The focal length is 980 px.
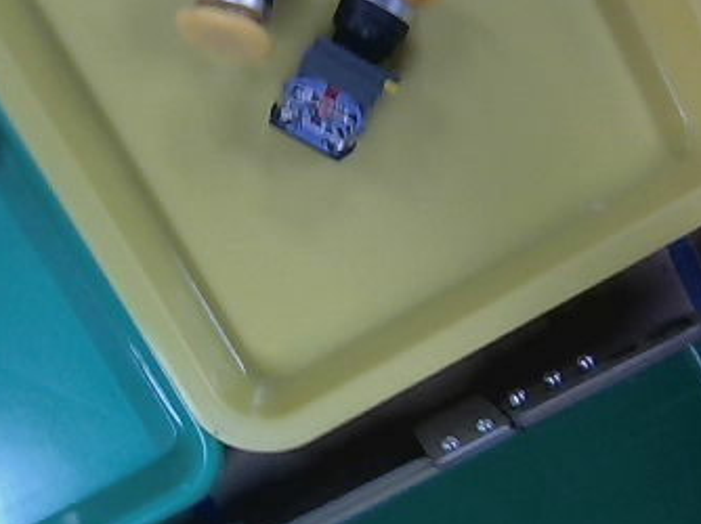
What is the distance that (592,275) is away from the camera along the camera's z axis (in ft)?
1.325

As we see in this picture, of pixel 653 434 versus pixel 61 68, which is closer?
pixel 653 434

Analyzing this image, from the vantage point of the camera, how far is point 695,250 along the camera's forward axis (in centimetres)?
43.4

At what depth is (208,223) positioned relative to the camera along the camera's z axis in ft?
1.382

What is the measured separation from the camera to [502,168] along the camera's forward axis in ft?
1.399

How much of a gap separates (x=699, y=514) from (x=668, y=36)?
0.636 feet

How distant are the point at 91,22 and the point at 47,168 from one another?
0.226 ft

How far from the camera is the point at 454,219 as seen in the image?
1.400ft

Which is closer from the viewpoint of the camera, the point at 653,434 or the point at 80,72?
the point at 653,434

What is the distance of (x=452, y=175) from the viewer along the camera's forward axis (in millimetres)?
425

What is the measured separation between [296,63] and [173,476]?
7.19 inches

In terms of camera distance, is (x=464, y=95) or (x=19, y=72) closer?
(x=19, y=72)

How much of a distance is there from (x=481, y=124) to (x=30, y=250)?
0.657 feet

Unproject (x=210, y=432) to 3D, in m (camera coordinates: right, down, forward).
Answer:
(-0.058, 0.071, 0.398)

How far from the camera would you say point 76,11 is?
0.411m

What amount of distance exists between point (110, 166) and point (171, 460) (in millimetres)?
128

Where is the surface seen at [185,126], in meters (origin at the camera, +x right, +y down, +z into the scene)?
(-0.070, -0.057, 0.418)

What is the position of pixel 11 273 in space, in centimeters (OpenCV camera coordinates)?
(-14.6, 0.5, 41.8)

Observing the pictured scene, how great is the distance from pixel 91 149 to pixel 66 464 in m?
0.140

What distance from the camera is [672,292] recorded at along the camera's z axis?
1.430ft

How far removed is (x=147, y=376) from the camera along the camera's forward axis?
0.421 metres
